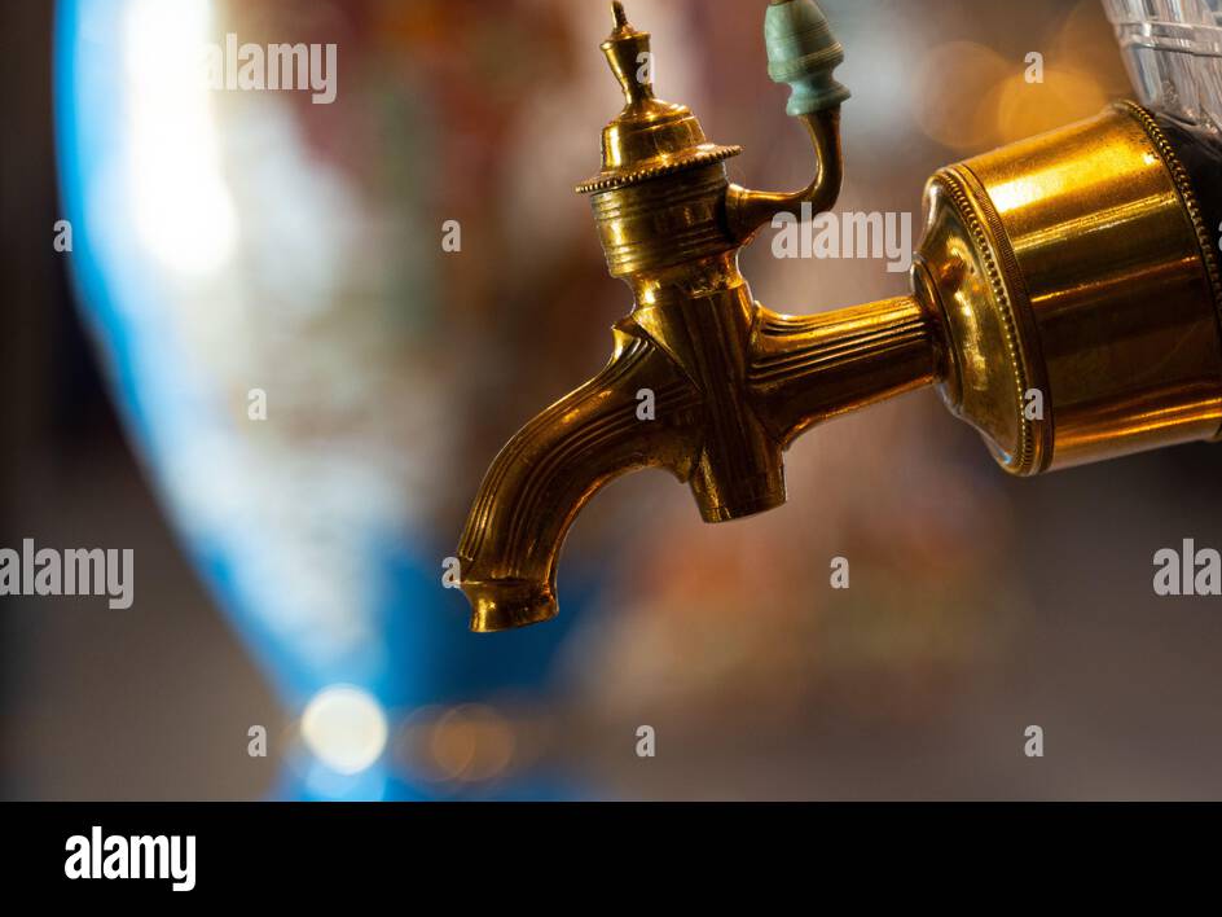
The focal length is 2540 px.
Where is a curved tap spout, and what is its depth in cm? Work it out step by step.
Pixel: (570, 478)
Edges: (469, 599), (667, 356)
Size in the image = √((667 - 469)² + (599 - 356)²) = 313 px
Physical size ≈ 4.9 cm
Depth = focal length · physical size / size in the image = 2540 · 4.9 / 313 = 39.8 cm
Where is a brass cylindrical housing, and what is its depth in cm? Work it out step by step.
Pixel: (1078, 298)
Edges: (1032, 139), (1122, 452)
Size in the image = √((1122 - 1032)² + (452 - 139)²) = 326 px
Physical size ≈ 5.0 cm
Depth = focal length · physical size / size in the image = 2540 · 5.0 / 326 = 39.0 cm
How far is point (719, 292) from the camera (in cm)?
39.8
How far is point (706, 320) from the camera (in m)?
0.396
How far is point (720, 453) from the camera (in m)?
0.397
